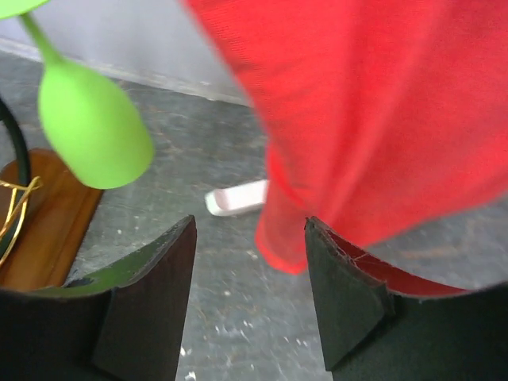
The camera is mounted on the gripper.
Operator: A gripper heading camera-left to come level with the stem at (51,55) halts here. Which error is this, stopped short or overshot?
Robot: stopped short
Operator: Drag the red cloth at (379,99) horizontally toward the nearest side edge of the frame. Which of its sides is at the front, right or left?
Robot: right
